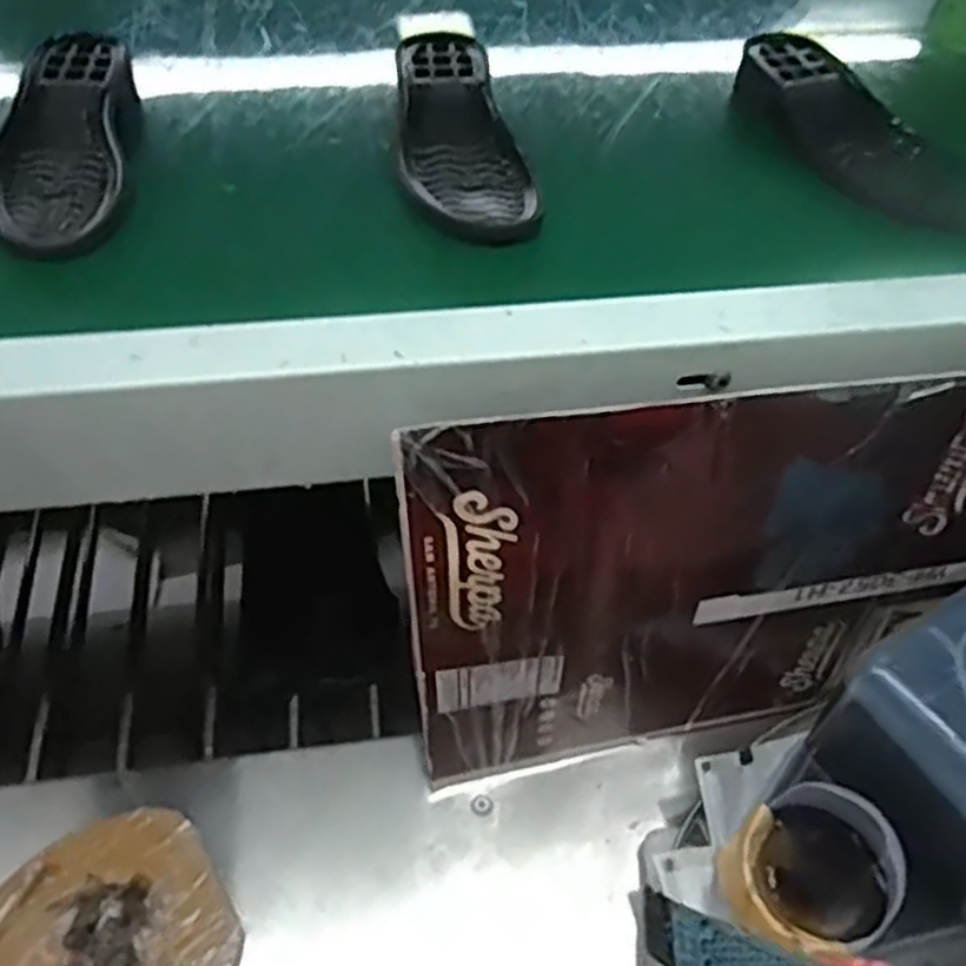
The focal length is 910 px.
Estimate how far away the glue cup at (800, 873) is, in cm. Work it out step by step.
Edges: (716, 873), (907, 873)
Actual size: about 11.2 cm
Size in pixels = 907 - 716 = 191 px
Distance from the camera = focal length * actual size / size in pixels = 910 * 11.2 / 191 = 53.4 cm
